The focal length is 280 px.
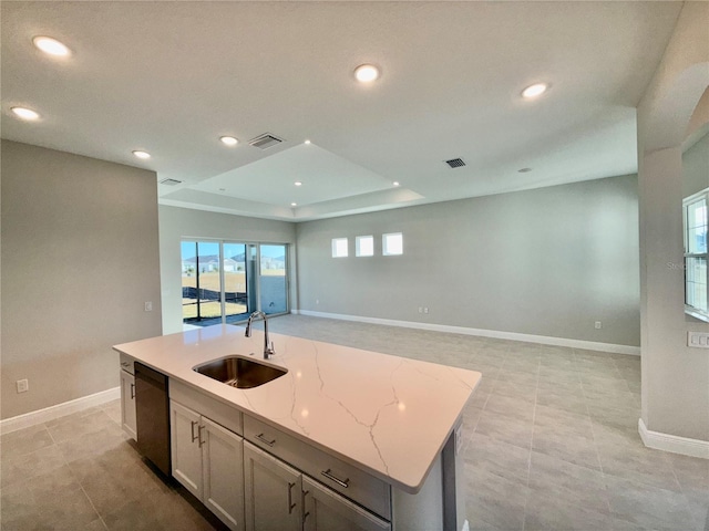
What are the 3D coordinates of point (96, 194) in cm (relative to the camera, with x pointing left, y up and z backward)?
(286, 79, -308)

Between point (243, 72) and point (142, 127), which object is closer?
point (243, 72)

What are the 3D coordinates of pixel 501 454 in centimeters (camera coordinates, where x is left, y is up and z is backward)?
(-114, -147, -216)

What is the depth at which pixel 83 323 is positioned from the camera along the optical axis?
3010 mm

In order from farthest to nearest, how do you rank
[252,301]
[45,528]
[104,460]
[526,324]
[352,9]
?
[252,301] > [526,324] > [104,460] > [45,528] > [352,9]

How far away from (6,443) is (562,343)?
6943 millimetres

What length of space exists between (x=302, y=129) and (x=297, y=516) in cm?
264

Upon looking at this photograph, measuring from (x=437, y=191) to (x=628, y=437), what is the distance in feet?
12.8

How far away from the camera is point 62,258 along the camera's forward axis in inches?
113

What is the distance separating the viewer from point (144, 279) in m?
3.48

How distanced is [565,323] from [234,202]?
22.4 feet

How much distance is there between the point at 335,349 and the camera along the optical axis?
2.10m

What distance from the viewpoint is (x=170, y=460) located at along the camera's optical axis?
185 cm

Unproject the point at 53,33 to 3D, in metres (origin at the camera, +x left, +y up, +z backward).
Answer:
(1.52, 1.17, -1.40)

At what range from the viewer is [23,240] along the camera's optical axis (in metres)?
2.64

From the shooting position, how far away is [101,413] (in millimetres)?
2920

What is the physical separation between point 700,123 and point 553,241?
112 inches

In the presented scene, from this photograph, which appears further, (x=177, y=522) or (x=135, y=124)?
(x=135, y=124)

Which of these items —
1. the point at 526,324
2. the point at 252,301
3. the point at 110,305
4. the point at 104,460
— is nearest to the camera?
the point at 104,460

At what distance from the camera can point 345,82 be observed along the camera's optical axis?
184cm

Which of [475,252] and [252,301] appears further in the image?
[252,301]

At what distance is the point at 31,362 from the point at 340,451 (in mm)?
3572

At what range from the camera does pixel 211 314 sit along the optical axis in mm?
6816
